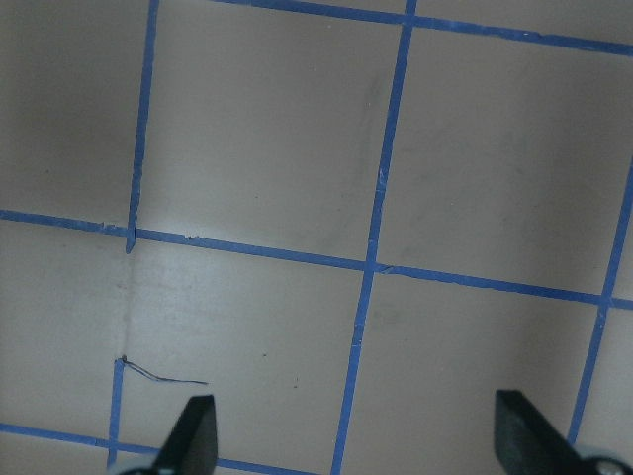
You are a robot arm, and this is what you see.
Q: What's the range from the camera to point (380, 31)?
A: about 43.1 cm
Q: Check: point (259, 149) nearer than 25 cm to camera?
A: nope
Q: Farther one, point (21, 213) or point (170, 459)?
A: point (21, 213)
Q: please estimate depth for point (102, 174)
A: about 46.2 cm
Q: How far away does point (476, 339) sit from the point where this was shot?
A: about 46.8 cm
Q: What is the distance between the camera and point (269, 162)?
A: about 45.2 cm
